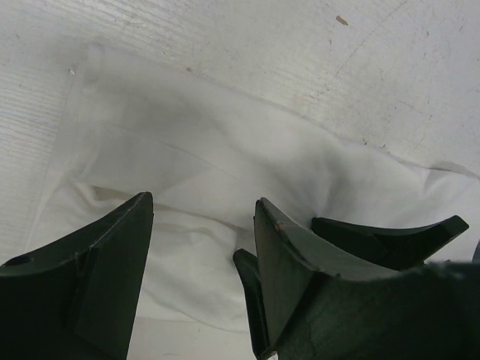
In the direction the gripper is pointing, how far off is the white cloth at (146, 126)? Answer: 3.2 inches.
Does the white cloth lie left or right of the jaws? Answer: Left.
